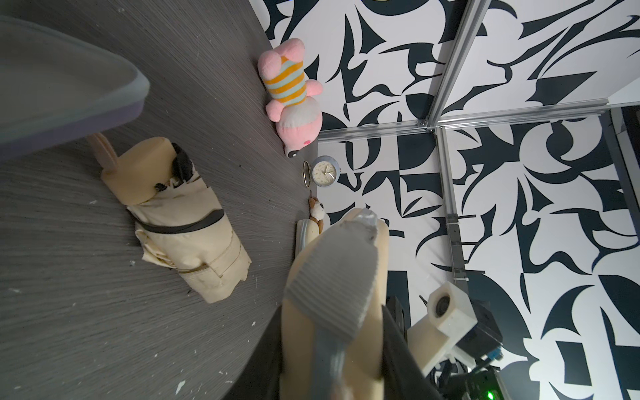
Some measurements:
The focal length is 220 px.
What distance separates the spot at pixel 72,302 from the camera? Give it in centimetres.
I'd say 14.6 centimetres.
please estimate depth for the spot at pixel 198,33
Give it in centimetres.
Around 26.9 centimetres.
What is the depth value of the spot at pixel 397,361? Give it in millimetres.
I'd estimate 65 millimetres.
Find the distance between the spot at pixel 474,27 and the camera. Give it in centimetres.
The camera is 45.2 centimetres from the spot at pixel 474,27.
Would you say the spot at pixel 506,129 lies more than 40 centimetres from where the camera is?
yes
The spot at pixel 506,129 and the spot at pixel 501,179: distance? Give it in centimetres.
Estimated: 17.2 centimetres.
